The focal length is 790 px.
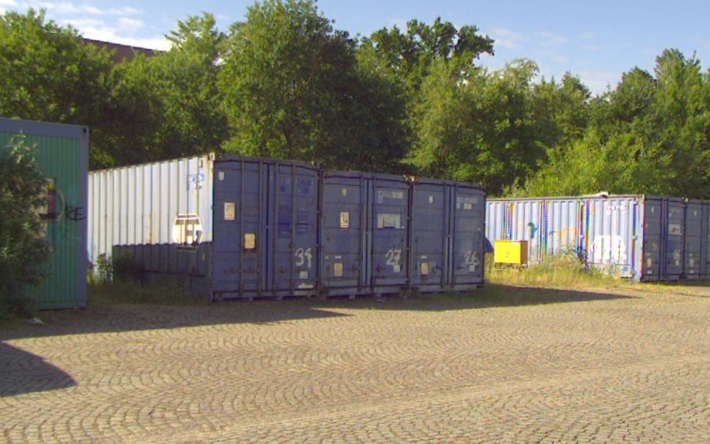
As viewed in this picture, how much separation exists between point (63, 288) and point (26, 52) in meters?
19.6

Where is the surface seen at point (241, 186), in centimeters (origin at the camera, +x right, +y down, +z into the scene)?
(-217, -64, 1510)

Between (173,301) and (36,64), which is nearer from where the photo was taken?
(173,301)

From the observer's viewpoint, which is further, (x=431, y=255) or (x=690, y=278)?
(x=690, y=278)

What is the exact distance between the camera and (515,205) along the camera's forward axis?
90.5 feet

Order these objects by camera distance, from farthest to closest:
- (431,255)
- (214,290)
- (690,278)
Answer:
(690,278)
(431,255)
(214,290)

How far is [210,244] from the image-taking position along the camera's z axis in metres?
14.6

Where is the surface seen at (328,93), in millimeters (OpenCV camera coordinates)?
(-1375, -6236, 40295)

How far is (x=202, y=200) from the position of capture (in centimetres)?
1469

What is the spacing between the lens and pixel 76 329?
32.9 feet

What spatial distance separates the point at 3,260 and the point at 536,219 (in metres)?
19.5

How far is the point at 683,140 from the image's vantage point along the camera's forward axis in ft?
214

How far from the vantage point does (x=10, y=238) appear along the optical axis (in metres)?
10.9

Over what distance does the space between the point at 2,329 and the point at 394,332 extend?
5.09 m

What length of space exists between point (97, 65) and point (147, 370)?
25526 millimetres

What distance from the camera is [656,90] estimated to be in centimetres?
5797

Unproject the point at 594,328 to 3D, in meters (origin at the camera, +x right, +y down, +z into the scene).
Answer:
(3.69, 1.59, 12.39)

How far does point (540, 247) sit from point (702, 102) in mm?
45461

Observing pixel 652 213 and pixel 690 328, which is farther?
pixel 652 213

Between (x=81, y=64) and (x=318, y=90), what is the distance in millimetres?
12922

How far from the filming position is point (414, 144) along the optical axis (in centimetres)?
5122

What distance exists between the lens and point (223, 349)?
9.09m

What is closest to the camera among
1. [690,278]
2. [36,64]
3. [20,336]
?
[20,336]
